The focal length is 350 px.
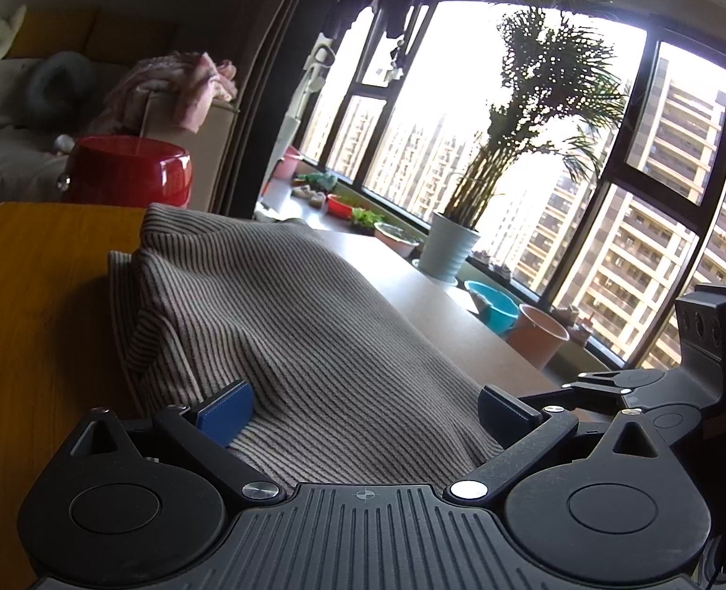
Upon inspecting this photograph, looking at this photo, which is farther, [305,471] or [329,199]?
[329,199]

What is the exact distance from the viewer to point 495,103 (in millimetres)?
1966

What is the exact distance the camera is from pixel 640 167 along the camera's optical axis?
1460 millimetres

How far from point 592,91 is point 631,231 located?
859 mm

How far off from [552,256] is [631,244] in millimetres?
523

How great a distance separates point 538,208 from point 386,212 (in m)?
1.273

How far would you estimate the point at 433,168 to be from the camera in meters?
2.675

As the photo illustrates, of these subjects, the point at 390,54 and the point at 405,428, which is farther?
the point at 390,54

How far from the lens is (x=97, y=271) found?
21.8 cm

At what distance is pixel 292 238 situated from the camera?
0.274 meters

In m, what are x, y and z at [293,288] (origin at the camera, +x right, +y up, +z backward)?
(-0.046, 0.004, -0.234)

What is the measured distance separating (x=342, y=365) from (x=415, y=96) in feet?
10.272

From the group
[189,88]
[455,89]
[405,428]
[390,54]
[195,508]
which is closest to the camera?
[195,508]

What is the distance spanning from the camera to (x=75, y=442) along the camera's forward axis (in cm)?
6.1

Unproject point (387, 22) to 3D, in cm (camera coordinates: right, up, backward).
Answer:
(19.9, 223.7, -227.7)

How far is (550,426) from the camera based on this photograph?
8.1cm

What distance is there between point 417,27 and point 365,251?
10.637ft

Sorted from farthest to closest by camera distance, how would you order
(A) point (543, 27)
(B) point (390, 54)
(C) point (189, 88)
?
1. (B) point (390, 54)
2. (A) point (543, 27)
3. (C) point (189, 88)

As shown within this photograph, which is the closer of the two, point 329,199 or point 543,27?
point 543,27

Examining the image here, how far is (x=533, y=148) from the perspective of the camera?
1809mm

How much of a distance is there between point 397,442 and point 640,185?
7.087ft

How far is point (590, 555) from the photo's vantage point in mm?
36

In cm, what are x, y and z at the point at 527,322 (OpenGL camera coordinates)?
(79.2, -12.8, -158.0)
